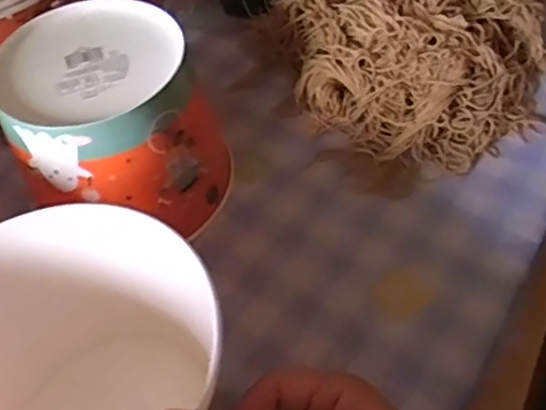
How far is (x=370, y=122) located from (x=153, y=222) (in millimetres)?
247

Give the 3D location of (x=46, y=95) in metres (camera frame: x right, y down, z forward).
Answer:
(-0.148, -0.074, 0.421)

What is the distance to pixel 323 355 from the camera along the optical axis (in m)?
0.427

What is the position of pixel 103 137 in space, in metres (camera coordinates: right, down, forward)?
(-0.105, -0.044, 0.403)

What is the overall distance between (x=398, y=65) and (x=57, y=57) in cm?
26.9

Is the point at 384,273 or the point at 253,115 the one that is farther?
the point at 253,115

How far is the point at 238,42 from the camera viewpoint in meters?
0.636

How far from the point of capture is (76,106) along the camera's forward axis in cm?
41.1

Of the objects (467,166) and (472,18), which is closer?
(467,166)

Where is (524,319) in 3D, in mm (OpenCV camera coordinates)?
(210, 93, 528)

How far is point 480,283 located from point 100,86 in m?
0.298

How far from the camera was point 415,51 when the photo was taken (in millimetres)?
516

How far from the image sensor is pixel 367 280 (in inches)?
18.18

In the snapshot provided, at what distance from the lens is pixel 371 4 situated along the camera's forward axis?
535 mm

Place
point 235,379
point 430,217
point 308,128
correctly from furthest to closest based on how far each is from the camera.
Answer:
point 308,128 > point 430,217 > point 235,379

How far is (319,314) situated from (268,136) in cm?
17.6

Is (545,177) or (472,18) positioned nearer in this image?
(545,177)

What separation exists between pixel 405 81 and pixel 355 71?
4.3 cm

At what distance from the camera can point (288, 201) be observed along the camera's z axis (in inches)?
20.05

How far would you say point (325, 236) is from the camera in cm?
48.6

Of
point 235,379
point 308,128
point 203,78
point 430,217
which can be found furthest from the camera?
point 203,78

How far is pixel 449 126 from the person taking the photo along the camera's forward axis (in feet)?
1.683

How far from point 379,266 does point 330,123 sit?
14.0 cm
